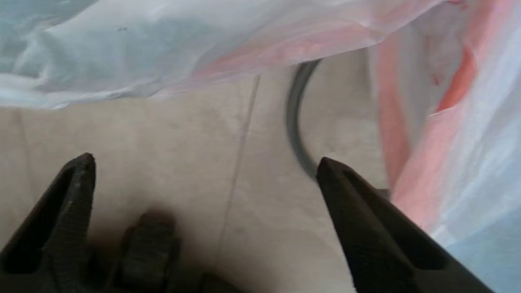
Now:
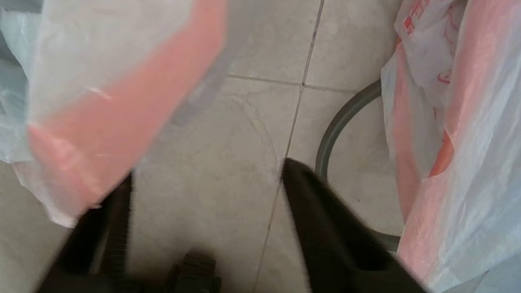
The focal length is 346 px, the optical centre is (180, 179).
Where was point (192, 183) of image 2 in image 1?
[146, 133]
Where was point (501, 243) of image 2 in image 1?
[505, 192]
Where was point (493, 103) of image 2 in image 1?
out of view
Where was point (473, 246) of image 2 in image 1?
[474, 197]
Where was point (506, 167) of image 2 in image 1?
out of view
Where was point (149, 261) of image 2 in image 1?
[103, 223]
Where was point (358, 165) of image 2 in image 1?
[334, 108]
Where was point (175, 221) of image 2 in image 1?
[129, 177]
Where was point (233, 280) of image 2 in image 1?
[196, 240]
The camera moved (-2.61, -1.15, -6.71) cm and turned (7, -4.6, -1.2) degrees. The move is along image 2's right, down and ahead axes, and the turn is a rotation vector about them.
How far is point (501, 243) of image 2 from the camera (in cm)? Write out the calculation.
Same point in image 1: (505, 192)
Lens distortion: too large to triangulate
Depth by eye ≈ 26.4 cm
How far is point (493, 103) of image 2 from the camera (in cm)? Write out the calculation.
Same point in image 1: out of view, so can't triangulate
Depth by eye ≈ 22.5 cm
